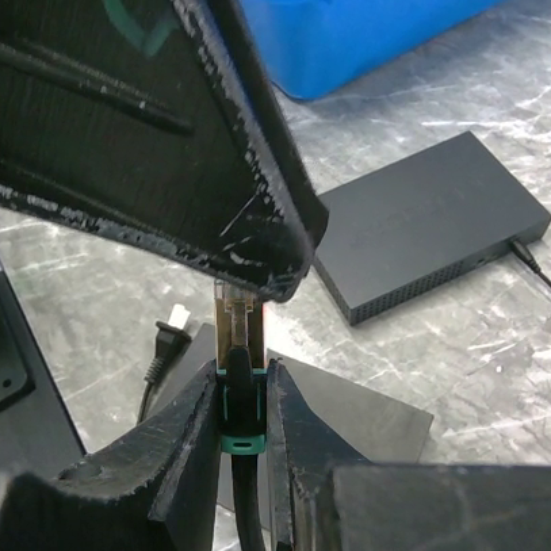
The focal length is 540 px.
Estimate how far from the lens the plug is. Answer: 124 millimeters
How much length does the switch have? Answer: 159 millimeters
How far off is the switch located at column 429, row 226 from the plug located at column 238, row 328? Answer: 285 millimeters
